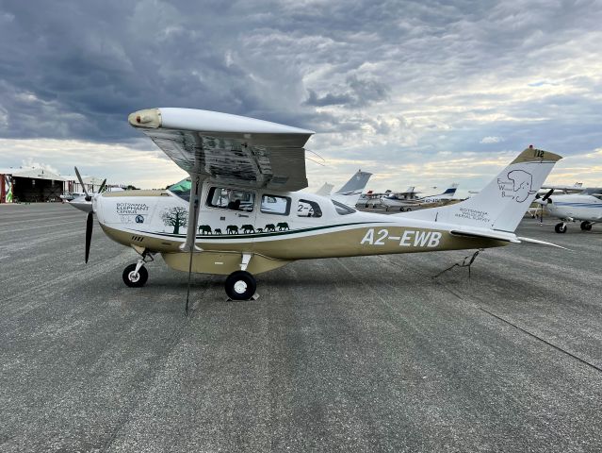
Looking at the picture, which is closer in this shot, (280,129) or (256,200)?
(280,129)

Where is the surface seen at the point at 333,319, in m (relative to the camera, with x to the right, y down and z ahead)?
(0.46, 1.33, 5.52)

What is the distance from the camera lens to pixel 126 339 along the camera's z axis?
459 cm

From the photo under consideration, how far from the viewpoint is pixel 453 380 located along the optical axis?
3.67 m

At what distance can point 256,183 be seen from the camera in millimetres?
7172

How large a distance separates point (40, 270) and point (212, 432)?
8.09 metres

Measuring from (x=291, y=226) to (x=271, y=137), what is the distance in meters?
3.41

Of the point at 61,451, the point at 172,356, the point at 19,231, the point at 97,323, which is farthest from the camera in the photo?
the point at 19,231

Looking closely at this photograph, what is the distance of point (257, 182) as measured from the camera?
280 inches

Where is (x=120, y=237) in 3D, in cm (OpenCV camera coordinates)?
(-338, 20, 720)

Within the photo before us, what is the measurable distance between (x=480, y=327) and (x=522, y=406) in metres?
2.17

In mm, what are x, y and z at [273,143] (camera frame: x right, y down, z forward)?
(-319, -962, 4492)

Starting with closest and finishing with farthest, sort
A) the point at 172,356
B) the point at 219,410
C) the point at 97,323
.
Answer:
1. the point at 219,410
2. the point at 172,356
3. the point at 97,323

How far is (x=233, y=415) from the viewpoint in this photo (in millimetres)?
2990

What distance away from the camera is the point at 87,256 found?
7492mm

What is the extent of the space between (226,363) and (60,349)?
192 centimetres

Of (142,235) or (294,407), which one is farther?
(142,235)

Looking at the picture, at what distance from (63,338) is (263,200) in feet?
13.0

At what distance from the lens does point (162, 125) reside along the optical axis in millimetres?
4074

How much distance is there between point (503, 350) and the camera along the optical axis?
4.49 metres

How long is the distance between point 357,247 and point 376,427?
4.99 m

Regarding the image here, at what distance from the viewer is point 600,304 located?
6.80 m

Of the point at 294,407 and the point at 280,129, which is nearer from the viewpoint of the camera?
the point at 294,407
